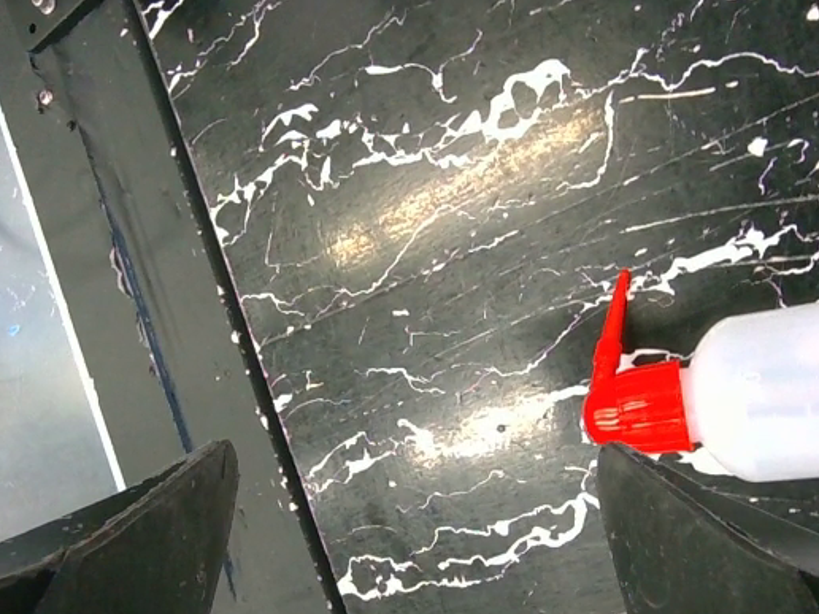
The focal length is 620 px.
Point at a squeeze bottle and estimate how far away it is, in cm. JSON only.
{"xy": [808, 391], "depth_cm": 19.4}
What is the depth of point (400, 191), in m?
0.300
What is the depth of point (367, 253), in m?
0.310
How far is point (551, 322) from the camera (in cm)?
27.6
